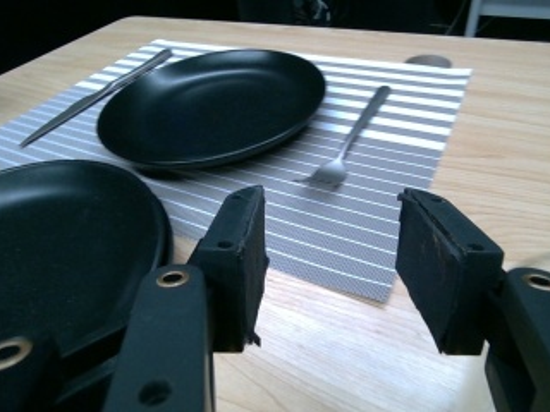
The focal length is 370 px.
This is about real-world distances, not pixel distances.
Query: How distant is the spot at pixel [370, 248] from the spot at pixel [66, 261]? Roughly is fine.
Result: 0.19 meters
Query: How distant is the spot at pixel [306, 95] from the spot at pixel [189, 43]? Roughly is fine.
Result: 0.27 meters
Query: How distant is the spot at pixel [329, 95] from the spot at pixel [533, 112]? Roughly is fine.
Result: 0.19 meters
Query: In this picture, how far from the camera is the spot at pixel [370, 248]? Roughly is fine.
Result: 0.23 meters
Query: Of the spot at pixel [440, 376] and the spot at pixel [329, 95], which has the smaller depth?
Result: the spot at pixel [440, 376]
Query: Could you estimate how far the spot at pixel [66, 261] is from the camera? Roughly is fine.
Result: 0.24 meters
